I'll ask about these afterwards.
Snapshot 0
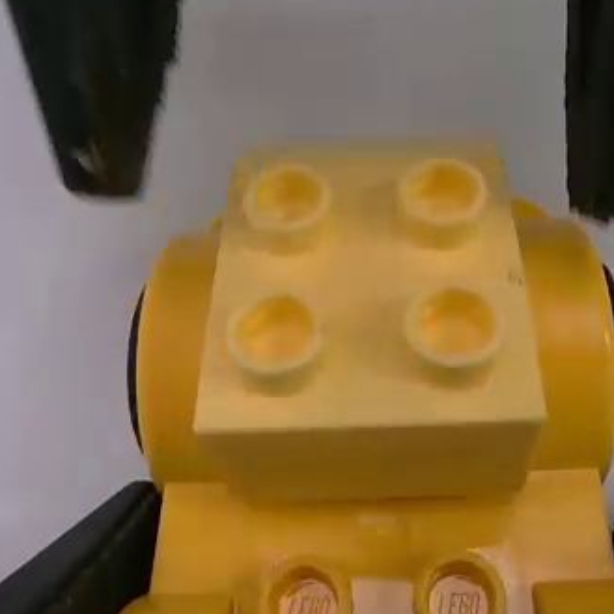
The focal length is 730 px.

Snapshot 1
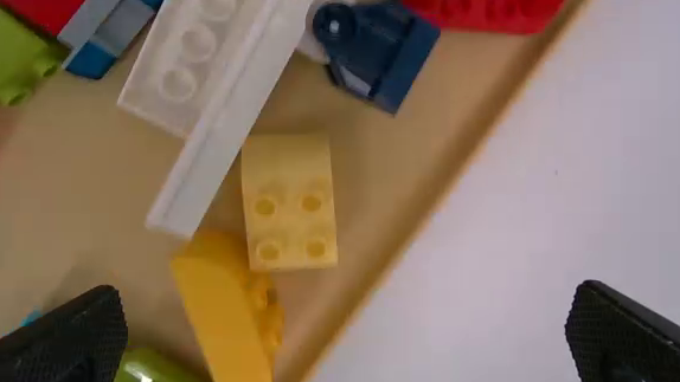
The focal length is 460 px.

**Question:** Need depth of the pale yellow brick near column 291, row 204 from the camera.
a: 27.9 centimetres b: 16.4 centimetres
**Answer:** b: 16.4 centimetres

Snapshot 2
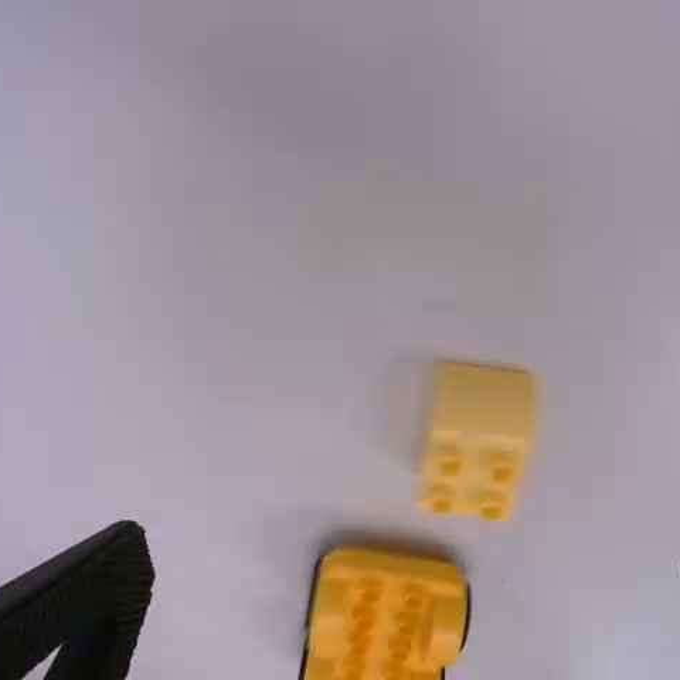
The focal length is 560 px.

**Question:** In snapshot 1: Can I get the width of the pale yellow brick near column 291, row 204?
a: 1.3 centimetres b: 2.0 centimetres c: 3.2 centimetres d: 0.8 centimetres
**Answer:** c: 3.2 centimetres

